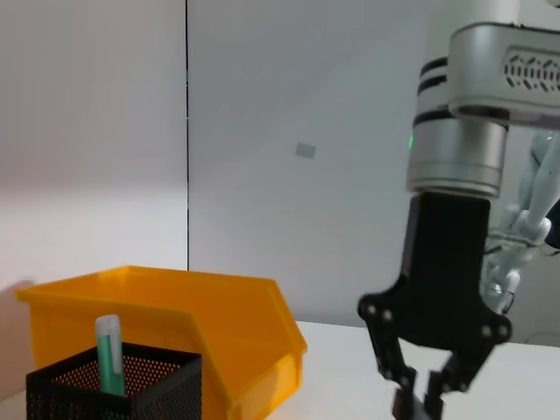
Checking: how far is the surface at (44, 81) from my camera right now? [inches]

22.4 in

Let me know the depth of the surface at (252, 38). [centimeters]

83.4 cm

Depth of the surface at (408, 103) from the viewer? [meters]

0.777 m

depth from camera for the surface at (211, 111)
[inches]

33.8 in

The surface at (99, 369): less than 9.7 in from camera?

no

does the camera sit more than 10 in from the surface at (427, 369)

yes

